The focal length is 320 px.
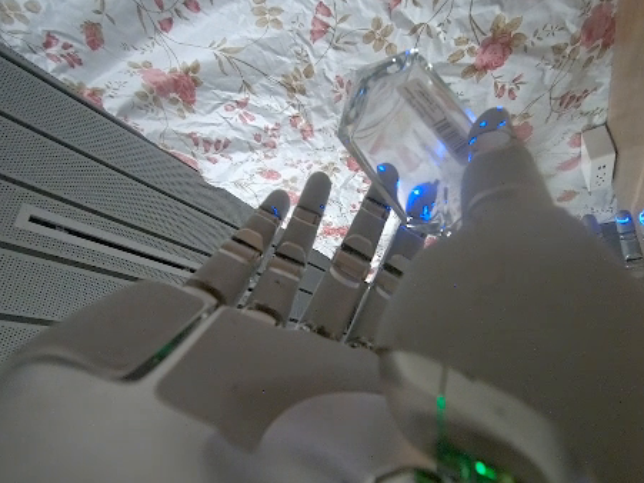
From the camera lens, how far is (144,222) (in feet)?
4.557

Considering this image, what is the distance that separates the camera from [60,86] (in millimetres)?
1283

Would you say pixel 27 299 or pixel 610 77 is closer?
pixel 610 77

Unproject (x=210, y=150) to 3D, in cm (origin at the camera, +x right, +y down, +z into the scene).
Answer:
(-23.6, -17.8, 70.6)

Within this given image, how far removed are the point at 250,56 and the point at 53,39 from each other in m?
0.312

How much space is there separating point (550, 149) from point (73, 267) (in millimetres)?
1512

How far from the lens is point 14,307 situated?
3.474 ft

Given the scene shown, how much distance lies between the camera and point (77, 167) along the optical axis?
126.0 cm

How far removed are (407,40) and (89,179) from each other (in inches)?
50.28

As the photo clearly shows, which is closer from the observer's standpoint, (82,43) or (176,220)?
(82,43)

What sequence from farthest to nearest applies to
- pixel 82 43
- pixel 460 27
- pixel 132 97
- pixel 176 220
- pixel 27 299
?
pixel 176 220 > pixel 27 299 > pixel 132 97 > pixel 82 43 > pixel 460 27

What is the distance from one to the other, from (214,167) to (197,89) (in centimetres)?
17.6

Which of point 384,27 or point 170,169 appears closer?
point 384,27

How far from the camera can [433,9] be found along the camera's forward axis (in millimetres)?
462

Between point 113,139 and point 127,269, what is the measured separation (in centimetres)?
49.7

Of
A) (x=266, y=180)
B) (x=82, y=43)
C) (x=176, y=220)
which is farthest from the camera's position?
(x=176, y=220)

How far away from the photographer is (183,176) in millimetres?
1557

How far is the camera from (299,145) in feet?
2.194

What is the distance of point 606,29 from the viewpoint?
1.598ft

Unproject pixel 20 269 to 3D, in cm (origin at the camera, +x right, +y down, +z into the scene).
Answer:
(-96.4, 8.6, 108.5)

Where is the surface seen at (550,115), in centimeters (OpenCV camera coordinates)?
(44.5, -22.6, 60.5)

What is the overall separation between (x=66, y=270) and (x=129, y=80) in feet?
2.848

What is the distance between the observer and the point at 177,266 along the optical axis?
1.456m
